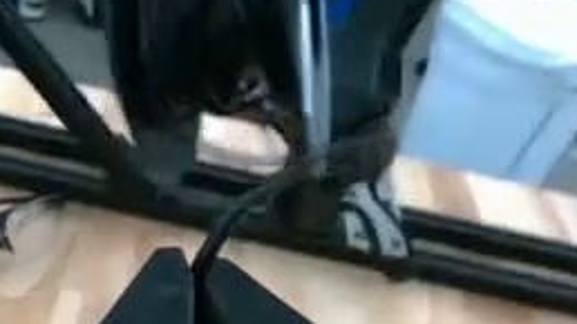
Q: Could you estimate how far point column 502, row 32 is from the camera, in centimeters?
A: 164.4
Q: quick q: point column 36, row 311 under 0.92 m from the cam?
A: yes
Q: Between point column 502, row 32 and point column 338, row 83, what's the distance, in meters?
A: 1.205
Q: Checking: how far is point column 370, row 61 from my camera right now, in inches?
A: 20.7
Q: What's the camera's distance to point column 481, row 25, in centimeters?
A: 167.0
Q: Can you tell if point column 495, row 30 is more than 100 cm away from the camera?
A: yes
